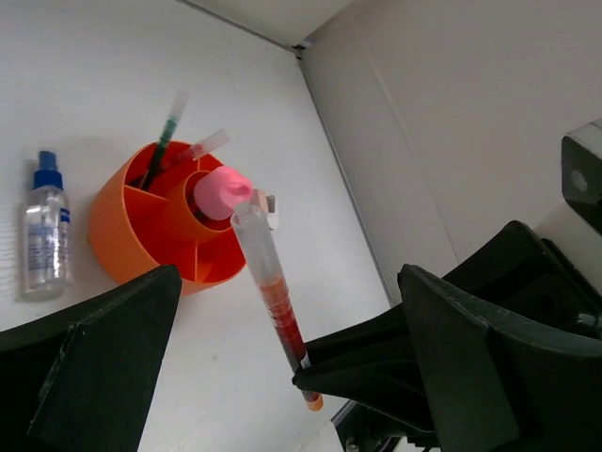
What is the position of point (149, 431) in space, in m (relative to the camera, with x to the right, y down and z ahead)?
(-0.146, 0.189, 0.343)

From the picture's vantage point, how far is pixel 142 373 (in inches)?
4.55

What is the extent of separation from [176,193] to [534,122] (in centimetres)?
66.7

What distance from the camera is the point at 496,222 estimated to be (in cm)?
73.2

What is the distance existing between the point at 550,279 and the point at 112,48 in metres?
0.524

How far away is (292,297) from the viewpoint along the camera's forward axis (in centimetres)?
56.3

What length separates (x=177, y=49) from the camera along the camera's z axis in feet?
1.803

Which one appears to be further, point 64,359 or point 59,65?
point 59,65

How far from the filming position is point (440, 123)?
0.769m

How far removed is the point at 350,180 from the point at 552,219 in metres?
0.424

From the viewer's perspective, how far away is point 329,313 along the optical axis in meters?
0.622

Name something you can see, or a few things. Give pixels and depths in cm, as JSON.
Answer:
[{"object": "orange organiser", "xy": [122, 235], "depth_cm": 30.4}, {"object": "pink tube", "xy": [223, 191], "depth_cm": 30.9}]

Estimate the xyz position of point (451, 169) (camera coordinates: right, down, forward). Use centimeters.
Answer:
(31.1, -12.8, 76.8)

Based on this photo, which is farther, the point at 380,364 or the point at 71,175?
the point at 71,175

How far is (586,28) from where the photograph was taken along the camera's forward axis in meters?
0.619

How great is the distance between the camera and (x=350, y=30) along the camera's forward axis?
858mm

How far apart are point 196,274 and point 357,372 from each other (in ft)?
0.663

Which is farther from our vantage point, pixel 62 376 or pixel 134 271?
pixel 134 271
